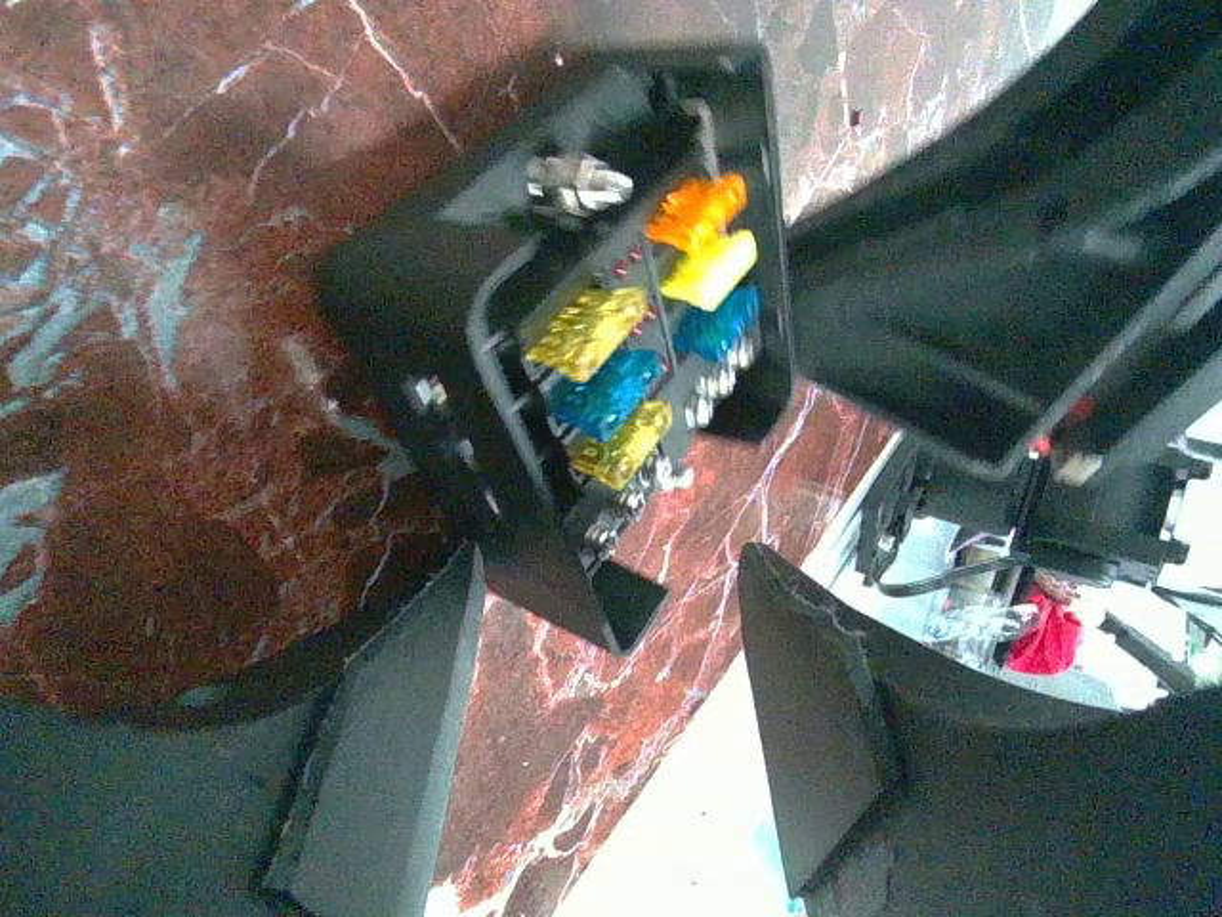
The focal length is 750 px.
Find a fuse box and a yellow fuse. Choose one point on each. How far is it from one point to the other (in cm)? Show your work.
Fuse box: pixel (566, 310), depth ≈ 11.3 cm
Yellow fuse: pixel (613, 459), depth ≈ 12.5 cm
Offset in the image plane ≈ 2.4 cm
Depth offset = 12.5 - 11.3 = 1.2 cm
Total distance = √(offset in the image plane² + depth offset²) = √(2.4² + 1.2²) = 2.7 cm
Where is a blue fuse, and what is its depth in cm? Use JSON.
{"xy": [596, 405], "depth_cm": 12.0}
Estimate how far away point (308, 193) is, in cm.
10.3
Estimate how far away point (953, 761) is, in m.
0.056
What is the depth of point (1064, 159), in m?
0.149
